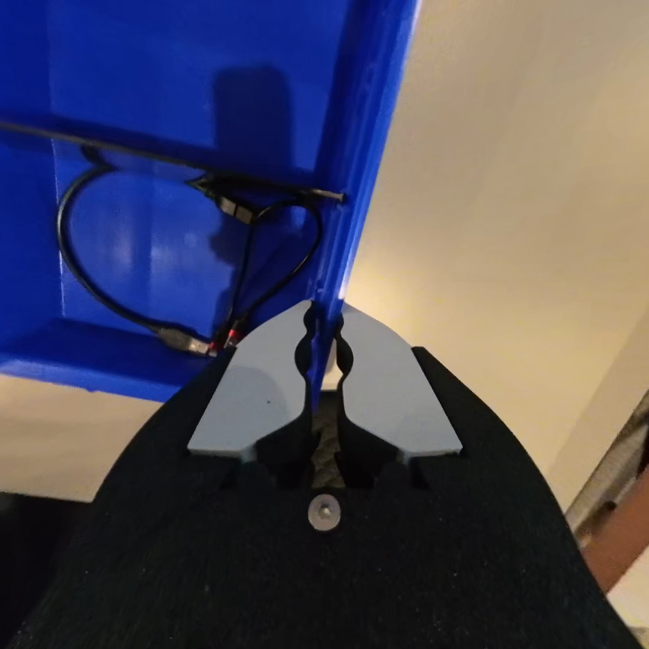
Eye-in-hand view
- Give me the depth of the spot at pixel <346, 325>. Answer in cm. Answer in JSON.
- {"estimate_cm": 10.6}
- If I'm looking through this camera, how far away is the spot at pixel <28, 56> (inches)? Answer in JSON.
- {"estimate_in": 6.3}
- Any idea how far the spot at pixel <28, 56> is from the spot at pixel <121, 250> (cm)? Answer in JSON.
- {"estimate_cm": 11.3}
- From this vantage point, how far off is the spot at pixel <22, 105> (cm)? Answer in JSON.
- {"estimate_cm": 16.2}
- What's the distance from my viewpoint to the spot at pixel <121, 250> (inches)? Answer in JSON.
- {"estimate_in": 8.0}
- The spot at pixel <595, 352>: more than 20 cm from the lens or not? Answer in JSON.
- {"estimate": true}
